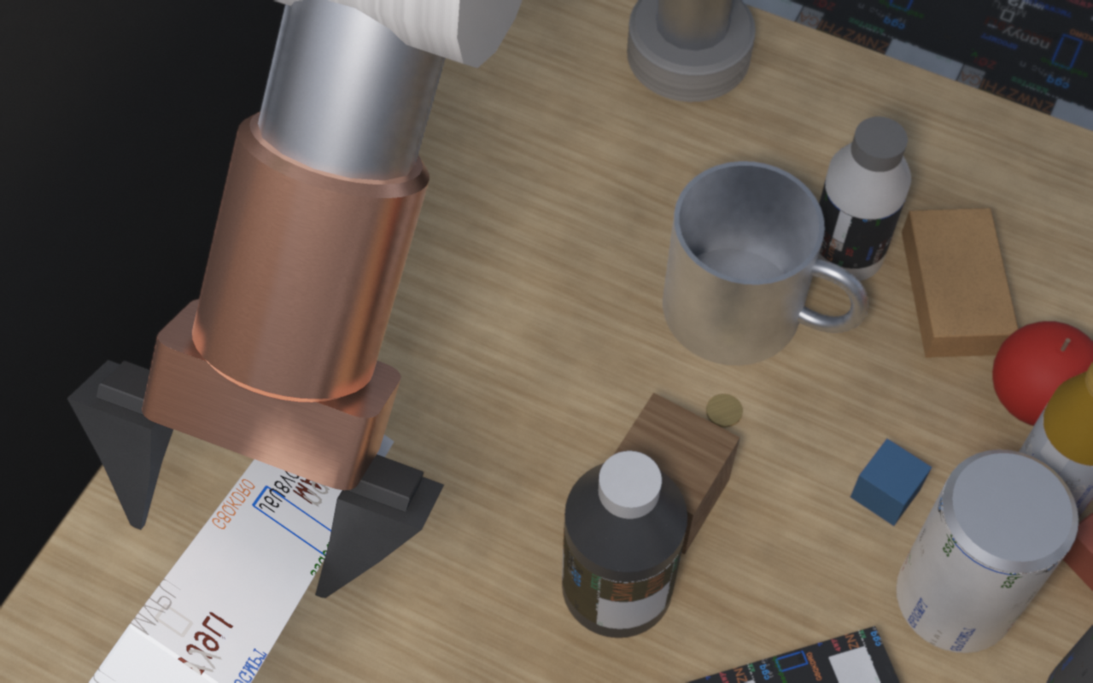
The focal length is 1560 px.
Question: Range to the surface at (x=232, y=468)? I need it in m.
Answer: The surface at (x=232, y=468) sits about 0.906 m away.

Question: Along the camera's depth axis, how much farther is the bottle located at (x=864, y=197) than the can located at (x=985, y=550)? I need it in m.
Answer: Around 0.152 m, I think.

Question: Is the coin located at (x=724, y=410) less than 0.5 m out from the lens?
Answer: no

